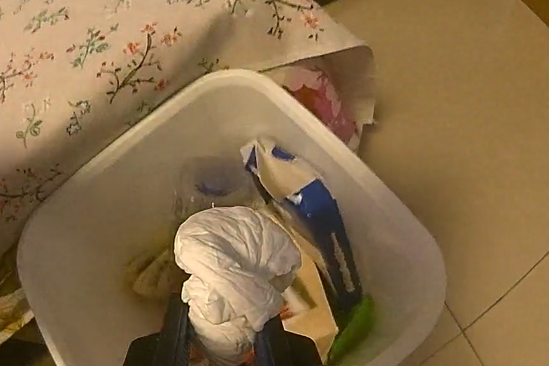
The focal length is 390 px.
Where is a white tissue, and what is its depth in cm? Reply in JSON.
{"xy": [238, 257], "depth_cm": 11.8}
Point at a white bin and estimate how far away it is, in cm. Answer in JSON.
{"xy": [114, 206], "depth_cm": 30.6}
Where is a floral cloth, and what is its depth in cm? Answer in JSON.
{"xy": [12, 85], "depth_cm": 26.0}
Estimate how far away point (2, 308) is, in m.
0.32
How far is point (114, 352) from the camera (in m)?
0.28
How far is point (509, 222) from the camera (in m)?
0.42
